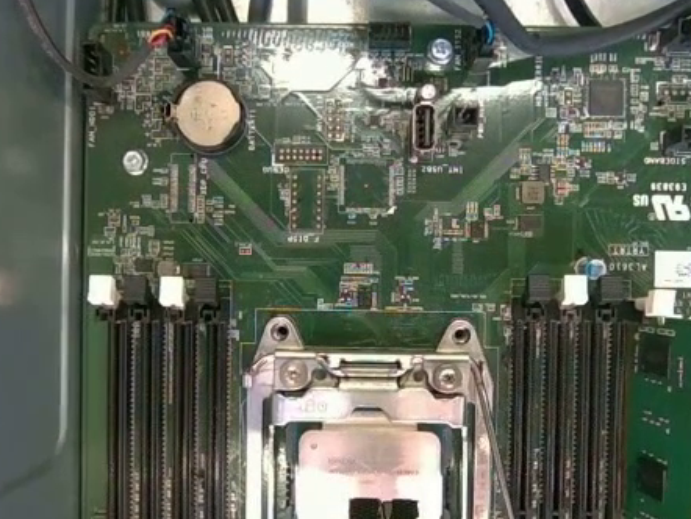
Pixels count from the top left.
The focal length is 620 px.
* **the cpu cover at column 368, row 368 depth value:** 18.6 centimetres
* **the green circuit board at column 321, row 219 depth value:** 19.3 centimetres
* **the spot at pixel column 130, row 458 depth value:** 19.0 centimetres
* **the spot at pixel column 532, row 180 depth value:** 19.3 centimetres
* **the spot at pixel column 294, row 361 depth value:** 18.6 centimetres
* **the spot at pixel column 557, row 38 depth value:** 18.3 centimetres
